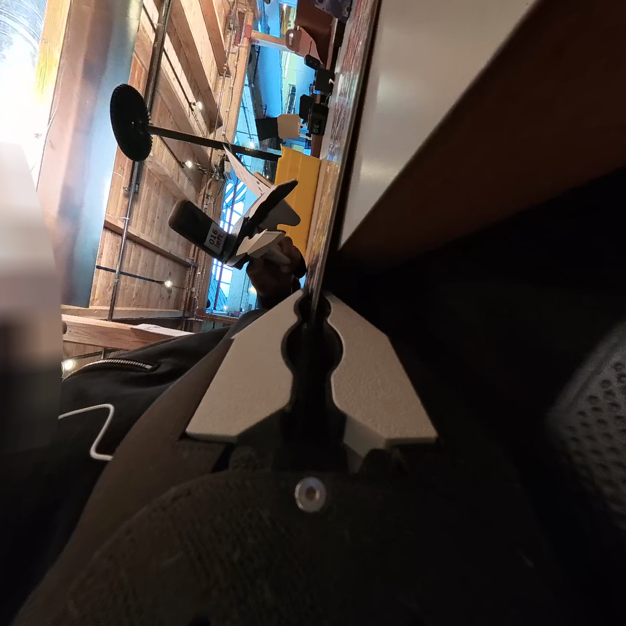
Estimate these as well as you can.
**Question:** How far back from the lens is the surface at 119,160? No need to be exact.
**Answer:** It's 353 centimetres away.

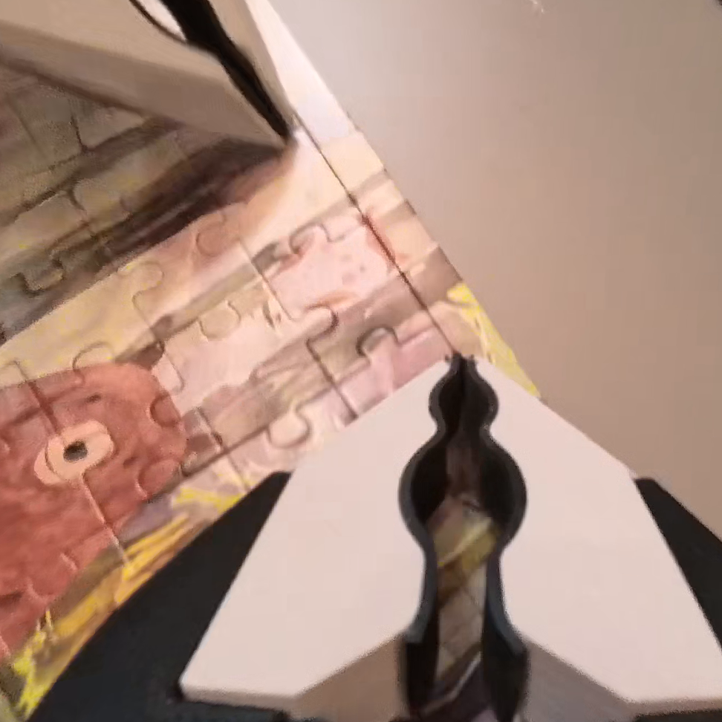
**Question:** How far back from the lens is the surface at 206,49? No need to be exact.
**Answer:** It's 16 centimetres away.

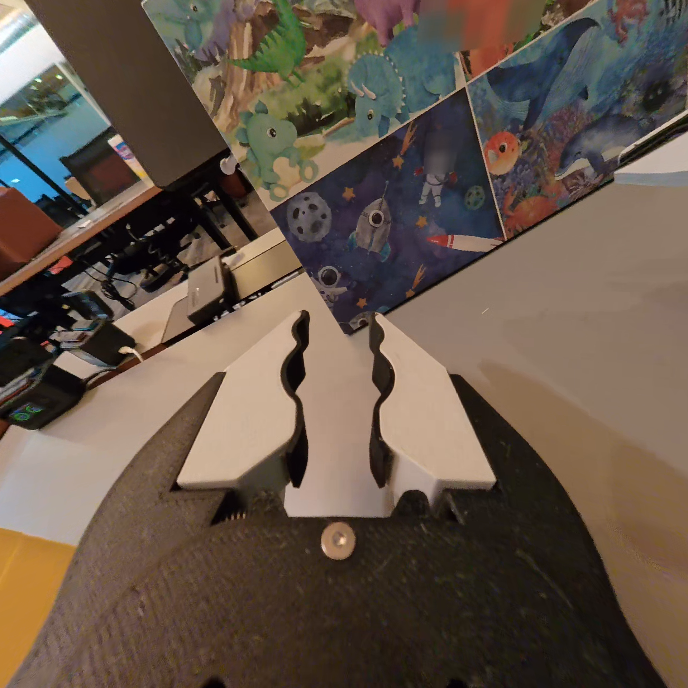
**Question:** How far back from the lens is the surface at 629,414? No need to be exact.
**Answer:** It's 13 centimetres away.

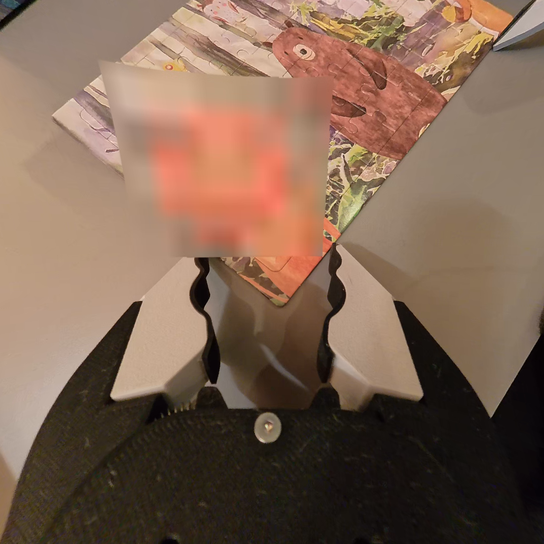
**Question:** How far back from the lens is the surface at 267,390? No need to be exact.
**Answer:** It's 13 centimetres away.

